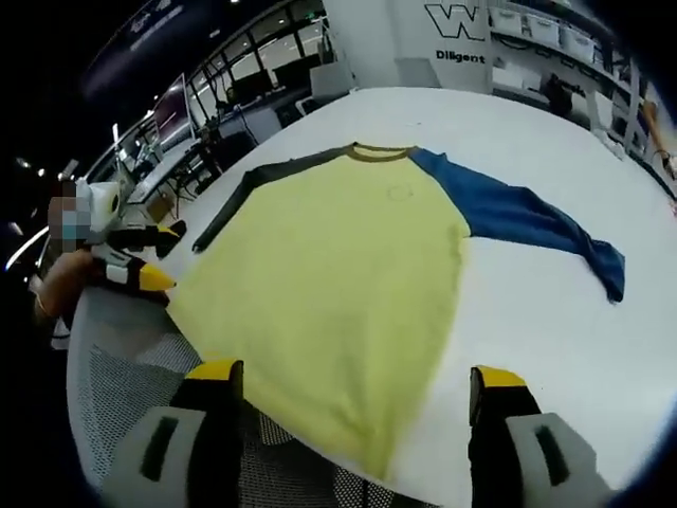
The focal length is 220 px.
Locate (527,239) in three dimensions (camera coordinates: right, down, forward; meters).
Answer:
(0.205, -0.029, 0.199)

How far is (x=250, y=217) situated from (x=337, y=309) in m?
0.236

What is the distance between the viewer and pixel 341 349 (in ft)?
0.594

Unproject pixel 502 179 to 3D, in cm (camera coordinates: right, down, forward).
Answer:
(23.6, -13.3, 26.9)

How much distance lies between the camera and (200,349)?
0.687ft

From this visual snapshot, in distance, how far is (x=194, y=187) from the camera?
9.037 ft

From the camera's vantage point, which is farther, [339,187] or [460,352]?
[339,187]

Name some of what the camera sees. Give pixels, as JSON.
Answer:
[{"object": "olive collar band", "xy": [380, 153]}]

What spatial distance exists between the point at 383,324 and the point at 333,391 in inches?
2.81

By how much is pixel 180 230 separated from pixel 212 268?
212 millimetres

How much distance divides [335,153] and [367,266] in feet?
0.929

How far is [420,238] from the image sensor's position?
0.233 meters

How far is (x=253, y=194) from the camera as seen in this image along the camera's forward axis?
38.4cm

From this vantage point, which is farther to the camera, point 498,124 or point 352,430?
point 498,124

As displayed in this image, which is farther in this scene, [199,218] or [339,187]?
[199,218]

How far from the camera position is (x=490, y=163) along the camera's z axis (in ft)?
0.980

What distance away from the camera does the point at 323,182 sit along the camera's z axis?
0.346 meters

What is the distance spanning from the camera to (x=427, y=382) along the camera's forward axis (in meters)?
0.148
